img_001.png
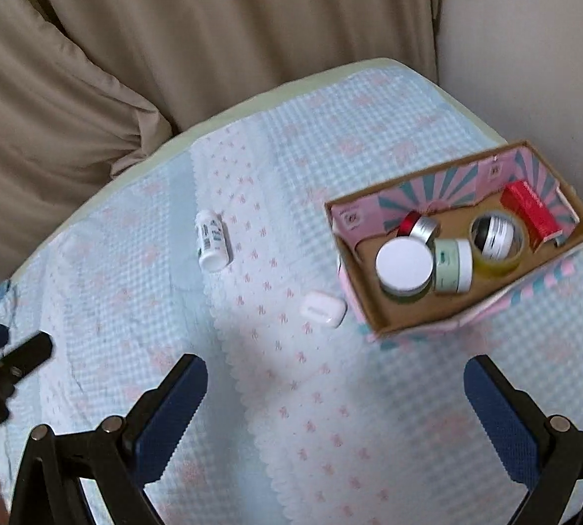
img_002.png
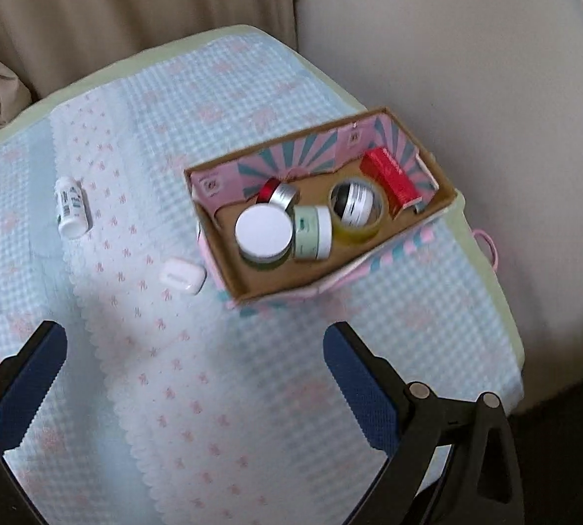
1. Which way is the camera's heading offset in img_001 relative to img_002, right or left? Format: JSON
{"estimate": "left"}
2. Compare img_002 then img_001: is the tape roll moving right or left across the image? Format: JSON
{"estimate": "right"}
